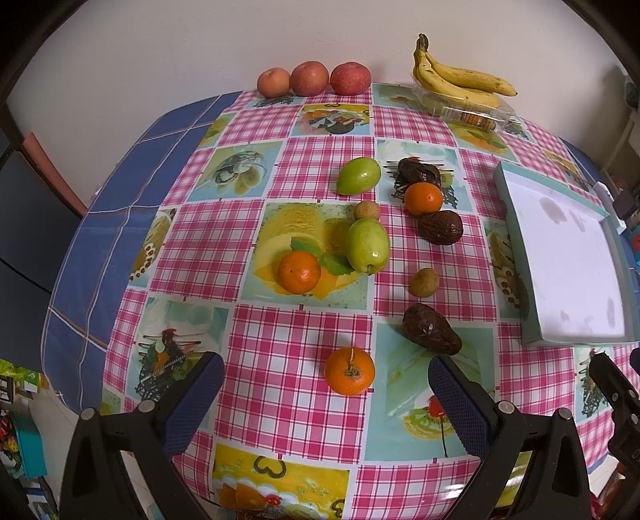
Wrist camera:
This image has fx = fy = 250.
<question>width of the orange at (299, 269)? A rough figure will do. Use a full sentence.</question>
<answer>The orange at (299, 269) measures 0.03 m across.</answer>
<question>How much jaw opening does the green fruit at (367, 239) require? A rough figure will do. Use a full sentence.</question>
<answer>Measured across, the green fruit at (367, 239) comes to 0.04 m.</answer>
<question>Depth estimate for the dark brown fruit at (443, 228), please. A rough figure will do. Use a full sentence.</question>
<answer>The dark brown fruit at (443, 228) lies at roughly 0.20 m from the camera.</answer>
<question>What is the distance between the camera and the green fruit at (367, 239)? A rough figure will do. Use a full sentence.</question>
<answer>The green fruit at (367, 239) has a depth from the camera of 0.19 m.</answer>
